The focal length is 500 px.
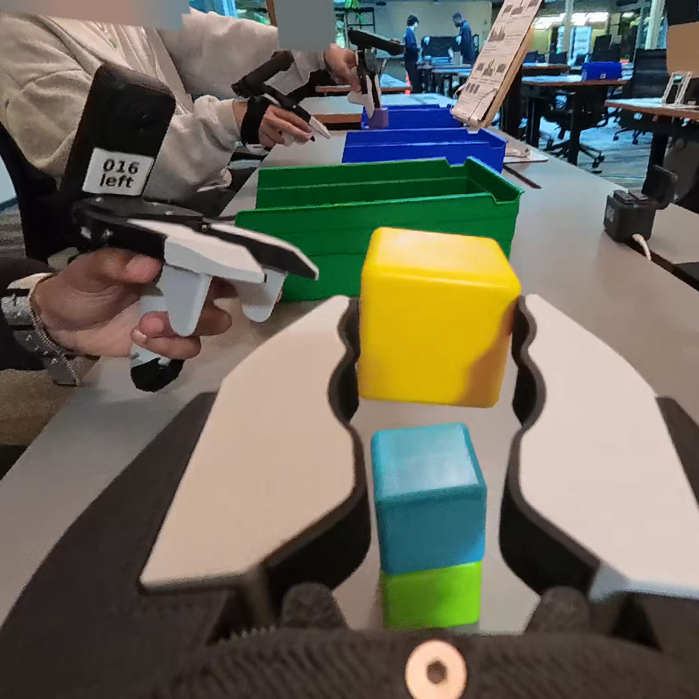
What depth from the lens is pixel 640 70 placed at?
4391 millimetres

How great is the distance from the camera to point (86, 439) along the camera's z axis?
0.38 metres

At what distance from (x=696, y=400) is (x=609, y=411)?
316mm

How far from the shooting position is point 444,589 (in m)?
0.20

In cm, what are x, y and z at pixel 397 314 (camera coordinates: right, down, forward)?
(1.4, -0.9, 12.9)

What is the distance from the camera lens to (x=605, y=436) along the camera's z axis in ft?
0.26

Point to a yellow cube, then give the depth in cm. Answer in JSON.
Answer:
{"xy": [433, 315], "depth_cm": 12.7}

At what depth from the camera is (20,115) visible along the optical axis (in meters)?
0.98

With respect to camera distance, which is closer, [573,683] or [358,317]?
[573,683]

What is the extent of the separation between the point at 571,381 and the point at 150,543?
0.244 ft

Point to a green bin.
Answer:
[378, 219]

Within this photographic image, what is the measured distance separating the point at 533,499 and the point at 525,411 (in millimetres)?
33

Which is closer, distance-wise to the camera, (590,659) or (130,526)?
(590,659)

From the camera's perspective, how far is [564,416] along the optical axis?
0.08 m

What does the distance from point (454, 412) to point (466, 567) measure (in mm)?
159

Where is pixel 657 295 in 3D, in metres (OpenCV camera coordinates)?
(0.322, -0.055, 0.466)

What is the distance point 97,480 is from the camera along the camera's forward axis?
0.34 metres

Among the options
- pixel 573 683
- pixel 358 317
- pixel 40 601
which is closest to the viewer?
pixel 573 683

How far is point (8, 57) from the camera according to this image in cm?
95.4
